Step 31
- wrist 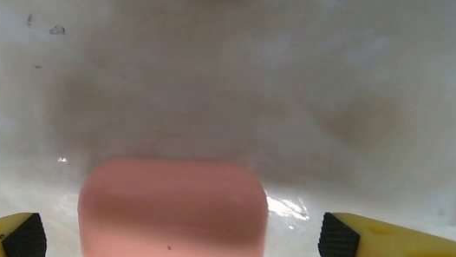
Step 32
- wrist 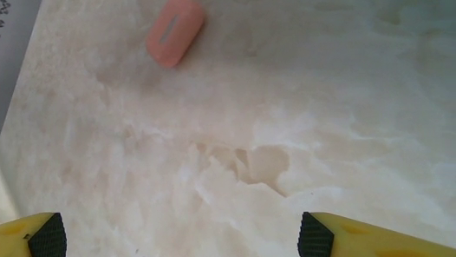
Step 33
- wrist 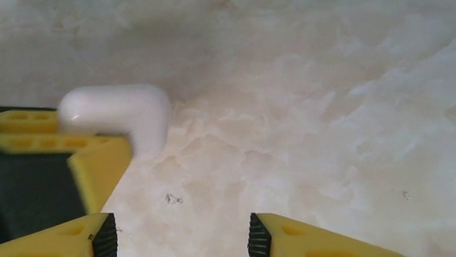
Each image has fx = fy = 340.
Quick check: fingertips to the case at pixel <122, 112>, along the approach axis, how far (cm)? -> 8.3cm
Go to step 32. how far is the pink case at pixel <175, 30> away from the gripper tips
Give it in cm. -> 20.2cm
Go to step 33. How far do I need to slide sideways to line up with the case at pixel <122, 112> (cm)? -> 3.0cm to the left
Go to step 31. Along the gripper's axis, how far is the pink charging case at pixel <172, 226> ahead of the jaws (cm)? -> 0.6cm
